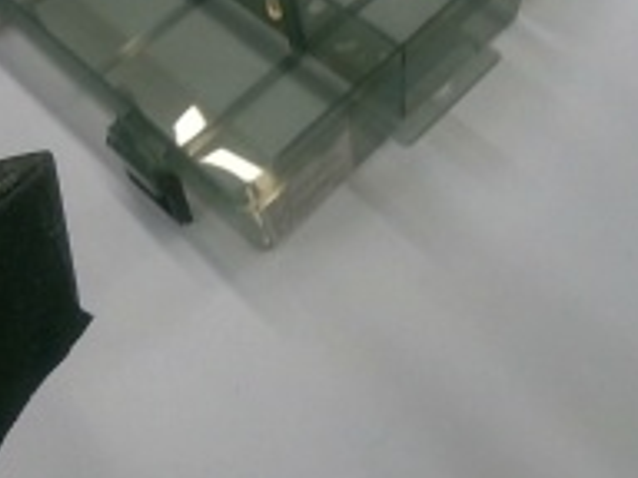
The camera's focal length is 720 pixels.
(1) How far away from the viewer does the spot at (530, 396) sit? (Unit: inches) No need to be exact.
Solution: 8 inches
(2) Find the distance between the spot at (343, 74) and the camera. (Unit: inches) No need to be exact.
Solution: 9 inches
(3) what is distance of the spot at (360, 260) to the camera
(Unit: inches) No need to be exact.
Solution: 9 inches
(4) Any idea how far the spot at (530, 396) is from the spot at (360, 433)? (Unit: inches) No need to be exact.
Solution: 2 inches
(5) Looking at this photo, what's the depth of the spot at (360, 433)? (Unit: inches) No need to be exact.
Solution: 8 inches
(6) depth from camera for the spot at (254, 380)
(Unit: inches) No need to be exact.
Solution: 8 inches
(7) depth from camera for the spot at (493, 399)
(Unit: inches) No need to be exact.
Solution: 8 inches
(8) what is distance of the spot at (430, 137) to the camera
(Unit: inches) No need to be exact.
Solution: 9 inches
